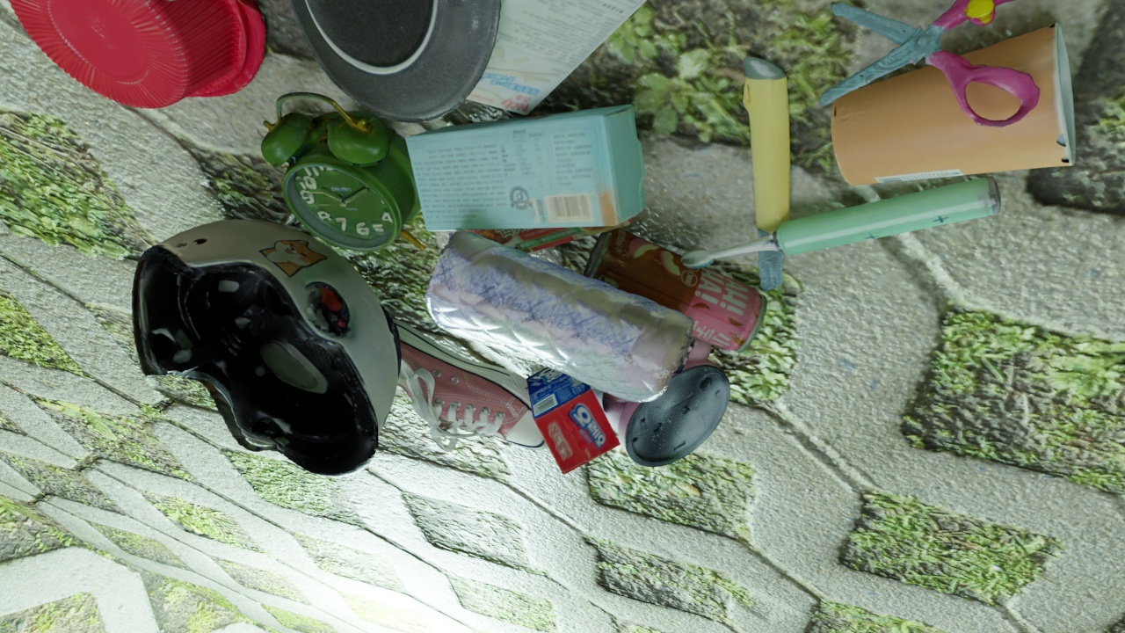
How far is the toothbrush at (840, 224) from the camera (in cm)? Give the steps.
Edge pixels: (683, 256), (999, 194)
Actual span across the view: about 23.4 cm
Span in the image = sqrt((999 - 683)^2 + (256 - 194)^2) = 322 px
Focal length: about 810 px
Depth = focal length * actual span / span in the image = 810 * 23.4 / 322 = 58.9 cm
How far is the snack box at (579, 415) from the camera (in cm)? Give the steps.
Edge pixels: (545, 368), (591, 460)
Actual span across the view: about 9.5 cm
Span in the image = sqrt((591 - 545)^2 + (460 - 368)^2) = 103 px
Depth = focal length * actual span / span in the image = 810 * 9.5 / 103 = 74.7 cm
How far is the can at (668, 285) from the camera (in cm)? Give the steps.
Edge pixels: (591, 251), (758, 328)
Actual span across the view: about 15.3 cm
Span in the image = sqrt((758 - 591)^2 + (328 - 251)^2) = 184 px
Depth = focal length * actual span / span in the image = 810 * 15.3 / 184 = 67.4 cm
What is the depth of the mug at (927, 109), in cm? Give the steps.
Edge pixels: (830, 118), (1072, 95)
Actual span across the view: about 14.5 cm
Span in the image = sqrt((1072 - 830)^2 + (118 - 95)^2) = 243 px
Depth = focal length * actual span / span in the image = 810 * 14.5 / 243 = 48.3 cm
